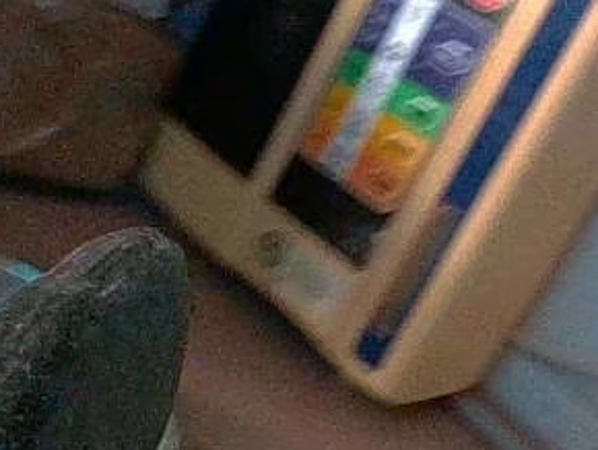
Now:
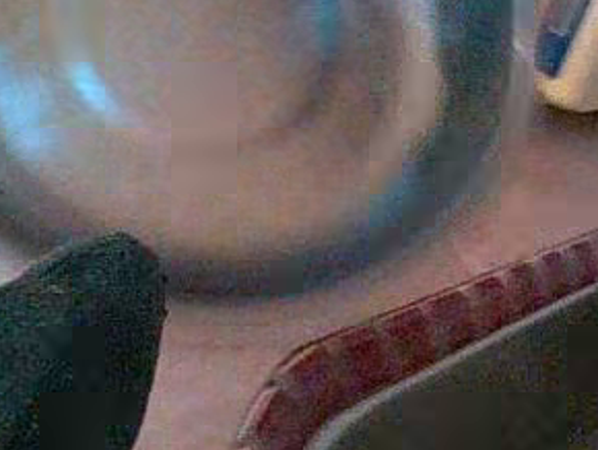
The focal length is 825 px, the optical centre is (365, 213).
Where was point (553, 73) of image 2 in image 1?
[375, 365]
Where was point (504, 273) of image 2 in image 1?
out of view
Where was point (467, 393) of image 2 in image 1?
out of view
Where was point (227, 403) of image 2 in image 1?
out of view
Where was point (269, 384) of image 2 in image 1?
out of view
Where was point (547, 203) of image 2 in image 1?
out of view
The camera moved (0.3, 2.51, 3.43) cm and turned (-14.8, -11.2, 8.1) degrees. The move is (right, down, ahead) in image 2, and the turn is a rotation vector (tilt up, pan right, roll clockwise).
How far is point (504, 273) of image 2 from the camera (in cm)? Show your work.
In image 1: out of view, so can't triangulate
Depth by eye ≈ 28.6 cm
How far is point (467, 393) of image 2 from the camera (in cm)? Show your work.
In image 1: out of view, so can't triangulate
Depth by eye ≈ 27.8 cm
